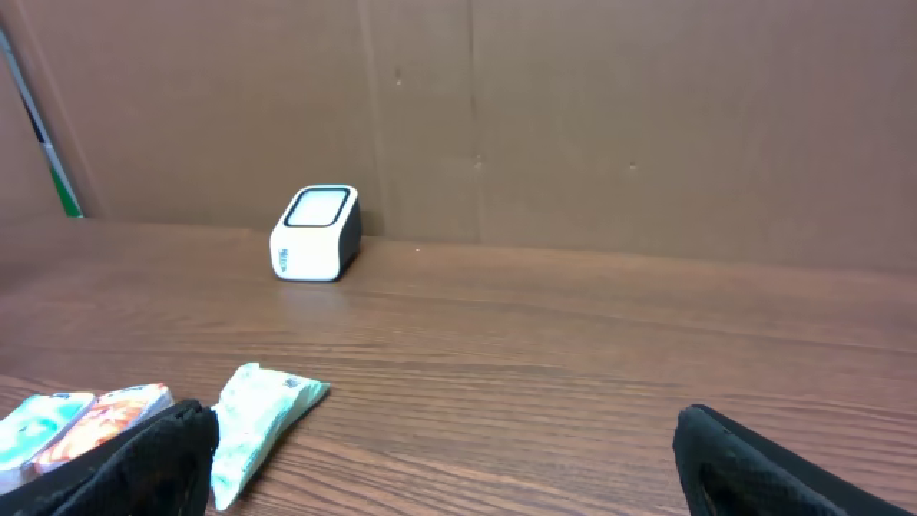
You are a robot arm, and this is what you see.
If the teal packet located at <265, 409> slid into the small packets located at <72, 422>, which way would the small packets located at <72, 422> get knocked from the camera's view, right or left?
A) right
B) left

B) left

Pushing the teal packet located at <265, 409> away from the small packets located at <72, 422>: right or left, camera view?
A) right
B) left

A) right

